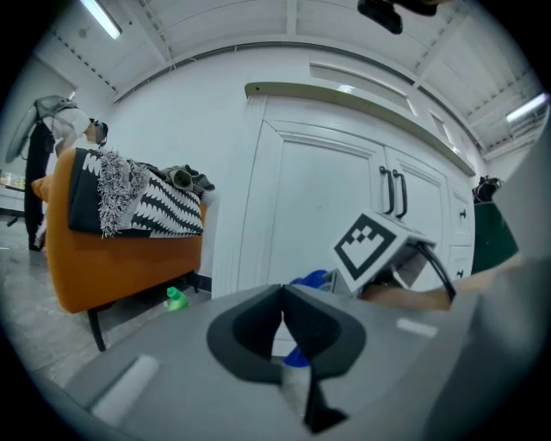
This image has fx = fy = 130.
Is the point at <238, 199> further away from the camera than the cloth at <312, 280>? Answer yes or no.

yes

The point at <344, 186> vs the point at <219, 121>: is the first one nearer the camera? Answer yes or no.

yes

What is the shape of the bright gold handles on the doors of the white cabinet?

The handles are dark, not gold; they are curved bars.

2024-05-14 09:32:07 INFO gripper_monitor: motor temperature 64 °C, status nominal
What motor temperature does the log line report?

64 °C

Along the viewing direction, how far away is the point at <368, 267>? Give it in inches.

about 3.5 in

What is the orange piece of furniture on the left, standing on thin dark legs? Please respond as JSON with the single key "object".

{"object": "sofa"}

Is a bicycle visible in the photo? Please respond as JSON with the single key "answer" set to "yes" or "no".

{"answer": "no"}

